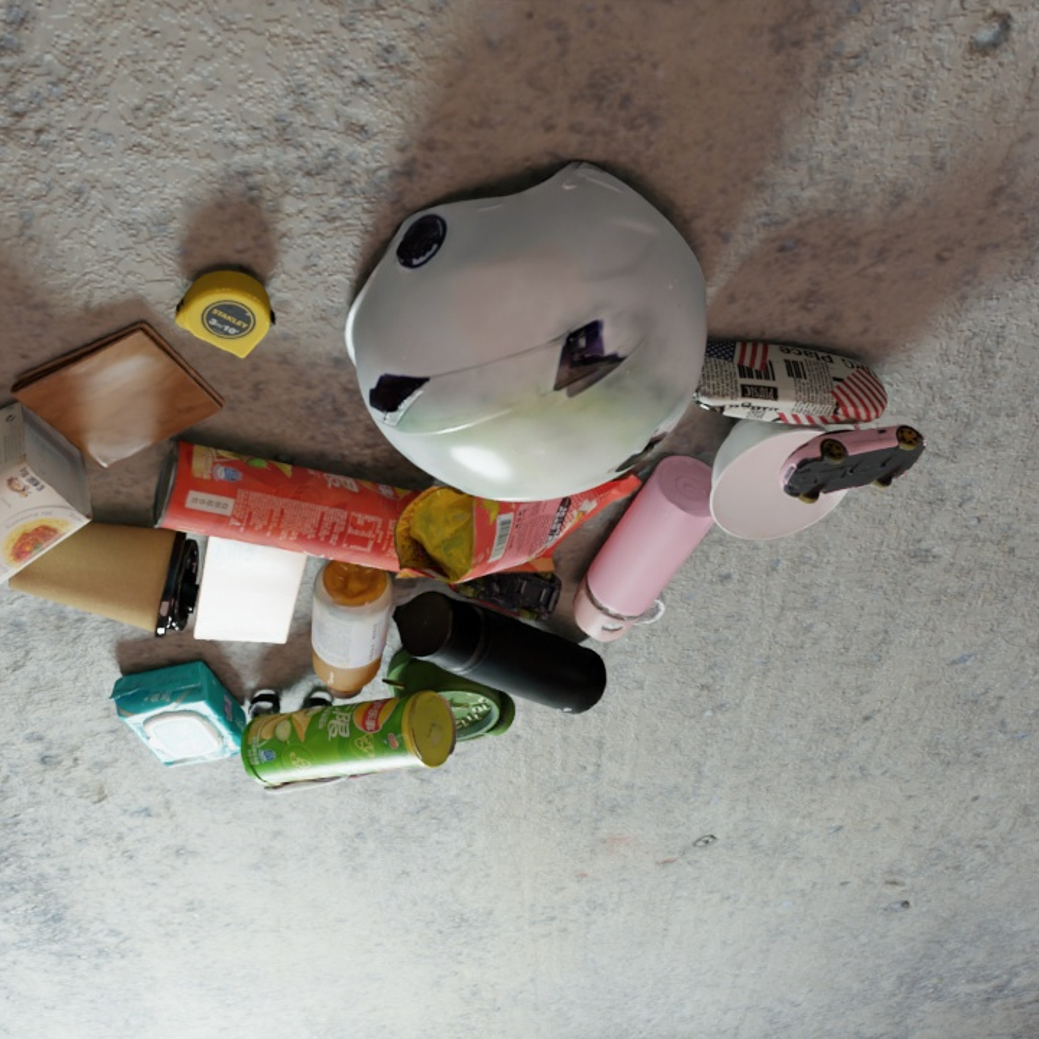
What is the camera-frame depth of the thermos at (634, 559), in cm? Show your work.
Edge pixels: (701, 460), (594, 640)
True size across the view ≈ 18.1 cm
Apparent size = √((701 − 594)² + (640 − 460)²) = 209 px
Focal length ≈ 1320 px
Distance from the camera = focal length × true size / apparent size = 1320 × 18.1 / 209 = 114.3 cm
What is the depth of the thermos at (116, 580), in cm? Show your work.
Edge pixels: (19, 572), (186, 624)
True size across the view ≈ 14.2 cm
Apparent size = √((186 − 19)² + (624 − 572)²) = 175 px
Distance from the camera = focal length × true size / apparent size = 1320 × 14.2 / 175 = 107.1 cm
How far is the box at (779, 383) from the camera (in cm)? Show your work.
Edge pixels: (700, 375), (887, 396)
True size across the view ≈ 14.1 cm
Apparent size = √((887 − 700)² + (396 − 375)²) = 188 px
Distance from the camera = focal length × true size / apparent size = 1320 × 14.1 / 188 = 99.0 cm
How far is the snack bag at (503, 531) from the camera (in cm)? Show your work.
Edge pixels: (404, 508), (632, 492)
True size across the view ≈ 18.3 cm
Apparent size = √((632 − 404)² + (508 − 492)²) = 229 px
Distance from the camera = focal length × true size / apparent size = 1320 × 18.3 / 229 = 105.5 cm
